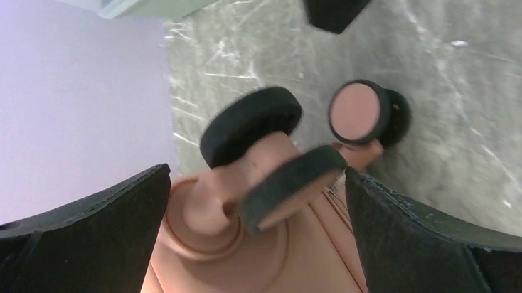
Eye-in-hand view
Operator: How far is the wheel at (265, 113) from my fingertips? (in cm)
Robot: 3.1 cm
